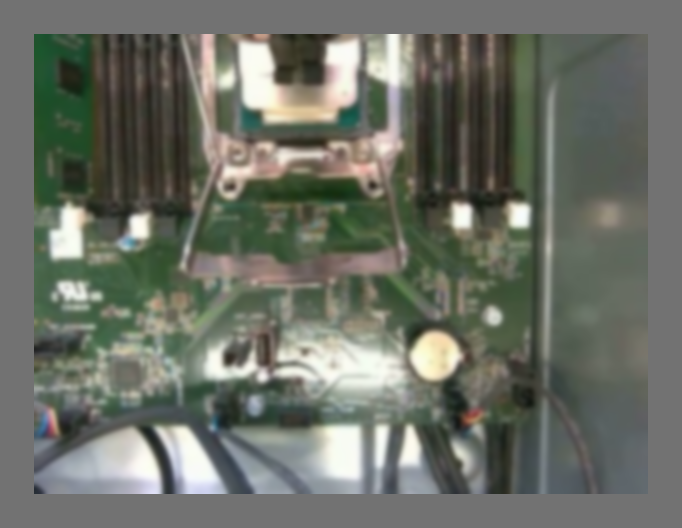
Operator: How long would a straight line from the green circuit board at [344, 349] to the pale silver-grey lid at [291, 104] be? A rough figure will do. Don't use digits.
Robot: Four inches
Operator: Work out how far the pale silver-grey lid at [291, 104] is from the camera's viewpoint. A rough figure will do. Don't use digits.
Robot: Six inches
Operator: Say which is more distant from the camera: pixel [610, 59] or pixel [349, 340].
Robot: Pixel [349, 340]
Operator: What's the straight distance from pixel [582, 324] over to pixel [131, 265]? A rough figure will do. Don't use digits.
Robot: Seven inches
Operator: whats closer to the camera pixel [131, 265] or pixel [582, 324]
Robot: Pixel [582, 324]
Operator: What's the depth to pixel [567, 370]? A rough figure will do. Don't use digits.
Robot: Six inches
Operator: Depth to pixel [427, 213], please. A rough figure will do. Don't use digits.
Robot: Six inches
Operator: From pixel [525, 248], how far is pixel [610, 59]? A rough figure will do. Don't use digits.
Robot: Three inches
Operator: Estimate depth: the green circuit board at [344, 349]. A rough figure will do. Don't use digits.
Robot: Seven inches
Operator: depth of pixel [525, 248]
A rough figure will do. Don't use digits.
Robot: Seven inches
